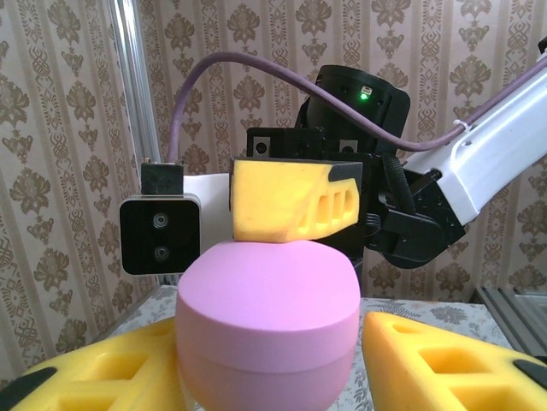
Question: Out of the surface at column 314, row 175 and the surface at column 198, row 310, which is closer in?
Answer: The surface at column 198, row 310.

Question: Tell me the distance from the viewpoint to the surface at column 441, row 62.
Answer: 604 millimeters.

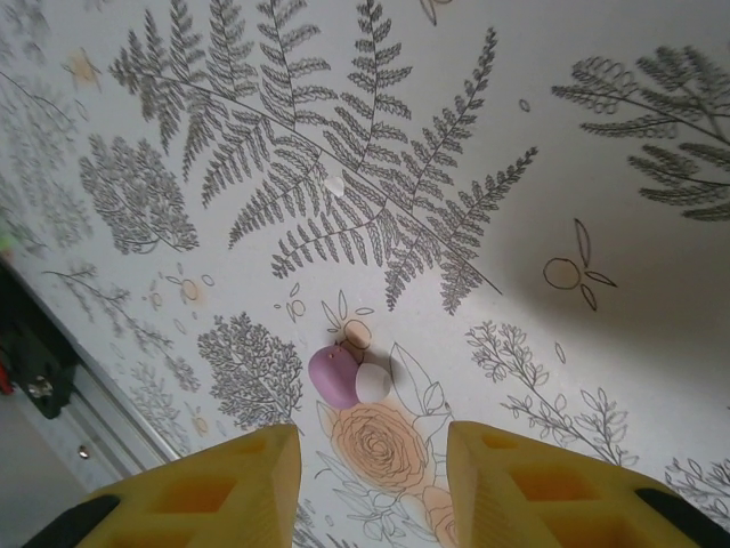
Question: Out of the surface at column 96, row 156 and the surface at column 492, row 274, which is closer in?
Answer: The surface at column 492, row 274.

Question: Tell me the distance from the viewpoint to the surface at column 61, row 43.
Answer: 179 millimeters.

